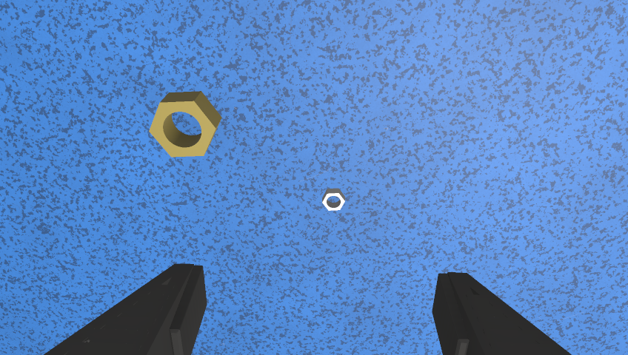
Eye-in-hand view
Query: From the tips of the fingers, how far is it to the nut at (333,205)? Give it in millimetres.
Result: 129mm.
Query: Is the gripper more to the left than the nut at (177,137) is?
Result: No.
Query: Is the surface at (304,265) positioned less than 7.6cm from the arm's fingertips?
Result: No.
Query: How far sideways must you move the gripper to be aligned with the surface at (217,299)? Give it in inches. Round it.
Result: Left 2in.
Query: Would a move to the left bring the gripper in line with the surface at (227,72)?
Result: Yes.
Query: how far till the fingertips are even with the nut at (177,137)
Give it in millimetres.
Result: 116mm.
